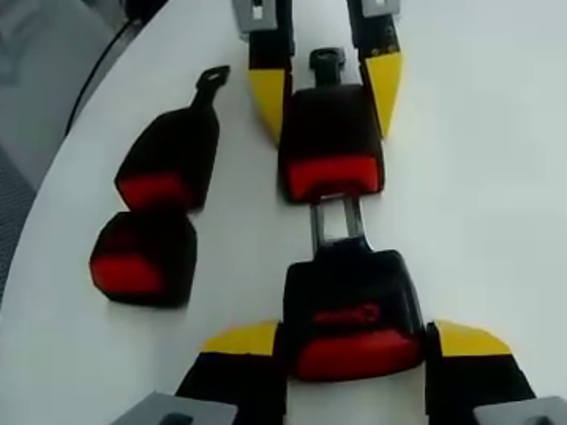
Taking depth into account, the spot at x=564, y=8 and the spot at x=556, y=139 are 30.4 cm apart.
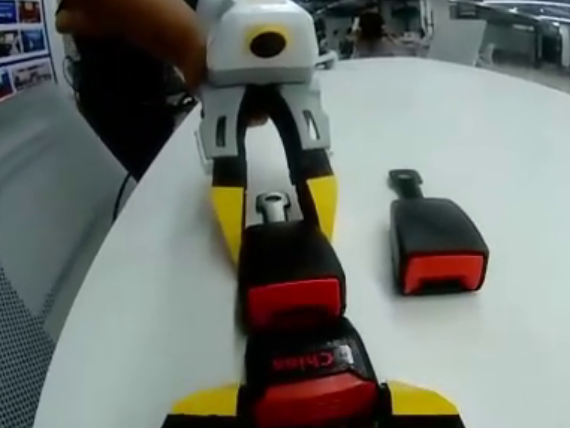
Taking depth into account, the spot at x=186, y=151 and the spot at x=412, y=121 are 36.5 cm apart.
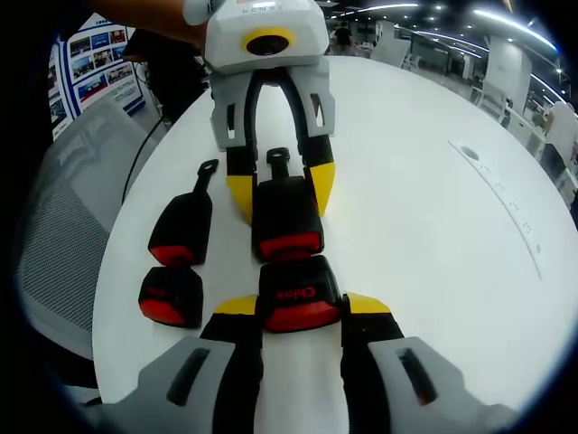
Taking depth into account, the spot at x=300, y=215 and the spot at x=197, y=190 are 13.5 cm apart.
